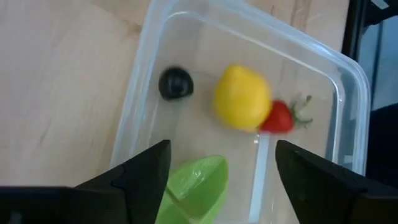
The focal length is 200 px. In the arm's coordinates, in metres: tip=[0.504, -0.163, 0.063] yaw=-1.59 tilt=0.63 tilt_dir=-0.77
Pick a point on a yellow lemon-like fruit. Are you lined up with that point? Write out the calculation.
Yellow lemon-like fruit: at (241, 98)
Spot straight below the gripper: (180, 143)
Offset right in the picture ≈ 0.032 m
Offset up in the picture ≈ 0.034 m
Picture right, in the arm's axes = (cos(yaw), sin(yaw)) = (cos(-1.59), sin(-1.59)) = (-0.019, -1.000)
Picture up, in the arm's axes = (-sin(yaw), cos(yaw)) = (1.000, -0.019)
Move = offset right * picture right + offset up * picture up = 0.032 * (-0.019, -1.000) + 0.034 * (1.000, -0.019) = (0.033, -0.033) m
Target = tip + move = (0.504, -0.163) + (0.033, -0.033) = (0.537, -0.196) m
Length of the move = sqrt(0.033^2 + (-0.033)^2) = 0.047 m
Lined up (within 0.02 m)? 0.047 >= 0.02, so no
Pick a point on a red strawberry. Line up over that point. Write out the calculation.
Red strawberry: at (279, 117)
Spot straight below the gripper: (180, 143)
Offset right in the picture ≈ 0.082 m
Offset up in the picture ≈ 0.023 m
Picture right, in the arm's axes = (cos(yaw), sin(yaw)) = (cos(-1.59), sin(-1.59)) = (-0.019, -1.000)
Picture up, in the arm's axes = (-sin(yaw), cos(yaw)) = (1.000, -0.019)
Move = offset right * picture right + offset up * picture up = 0.082 * (-0.019, -1.000) + 0.023 * (1.000, -0.019) = (0.021, -0.082) m
Target = tip + move = (0.504, -0.163) + (0.021, -0.082) = (0.525, -0.245) m
Length of the move = sqrt(0.021^2 + (-0.082)^2) = 0.085 m
Lined up to begin with (within 0.02 m)? 0.085 >= 0.02, so no
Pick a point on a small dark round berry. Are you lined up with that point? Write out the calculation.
Small dark round berry: at (175, 83)
Spot straight below the gripper: (180, 143)
Offset right in the picture ≈ -0.012 m
Offset up in the picture ≈ 0.044 m
Picture right, in the arm's axes = (cos(yaw), sin(yaw)) = (cos(-1.59), sin(-1.59)) = (-0.019, -1.000)
Picture up, in the arm's axes = (-sin(yaw), cos(yaw)) = (1.000, -0.019)
Move = offset right * picture right + offset up * picture up = -0.012 * (-0.019, -1.000) + 0.044 * (1.000, -0.019) = (0.044, 0.011) m
Target = tip + move = (0.504, -0.163) + (0.044, 0.011) = (0.548, -0.152) m
Length of the move = sqrt(0.044^2 + 0.011^2) = 0.045 m
Lined up (within 0.02 m)? 0.045 >= 0.02, so no
